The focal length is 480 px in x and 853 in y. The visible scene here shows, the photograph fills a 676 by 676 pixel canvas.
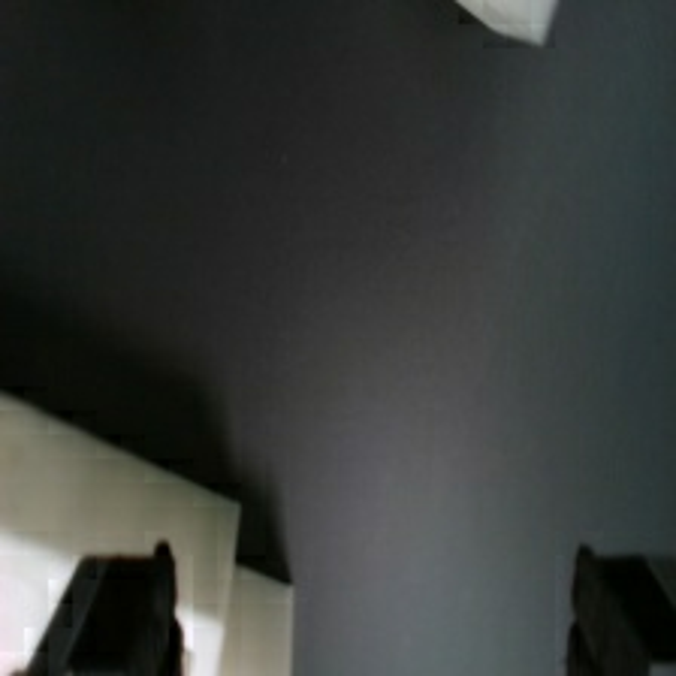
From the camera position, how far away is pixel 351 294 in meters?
0.140

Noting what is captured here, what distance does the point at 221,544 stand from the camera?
144mm

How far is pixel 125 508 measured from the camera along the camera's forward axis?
138 millimetres

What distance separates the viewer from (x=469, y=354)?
0.481ft

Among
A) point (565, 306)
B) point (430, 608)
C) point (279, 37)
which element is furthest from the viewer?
point (430, 608)

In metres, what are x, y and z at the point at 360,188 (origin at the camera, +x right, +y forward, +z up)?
(0.005, 0.134, 0.023)

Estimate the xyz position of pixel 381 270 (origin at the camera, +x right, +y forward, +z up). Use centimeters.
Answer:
(1.1, 13.9, 1.0)

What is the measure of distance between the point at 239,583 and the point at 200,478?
0.023 meters

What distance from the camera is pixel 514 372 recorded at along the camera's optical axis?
14.9 cm

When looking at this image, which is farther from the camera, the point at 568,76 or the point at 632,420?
the point at 632,420

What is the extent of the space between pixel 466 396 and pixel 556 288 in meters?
0.032

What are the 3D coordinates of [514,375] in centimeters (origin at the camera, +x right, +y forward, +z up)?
(5.4, 14.9, -0.8)

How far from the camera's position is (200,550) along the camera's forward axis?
0.462 feet

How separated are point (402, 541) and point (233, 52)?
10.0 centimetres

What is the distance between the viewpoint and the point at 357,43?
0.412 feet

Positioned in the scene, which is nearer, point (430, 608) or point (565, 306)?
point (565, 306)

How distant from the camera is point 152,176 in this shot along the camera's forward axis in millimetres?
129

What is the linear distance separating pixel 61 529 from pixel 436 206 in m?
0.116

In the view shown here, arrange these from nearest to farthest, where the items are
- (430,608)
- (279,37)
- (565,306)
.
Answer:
1. (279,37)
2. (565,306)
3. (430,608)

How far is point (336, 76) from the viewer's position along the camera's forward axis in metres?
0.127

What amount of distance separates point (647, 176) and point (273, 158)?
10.7 centimetres

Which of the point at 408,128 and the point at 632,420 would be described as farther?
the point at 632,420

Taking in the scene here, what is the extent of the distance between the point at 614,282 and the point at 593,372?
17 mm
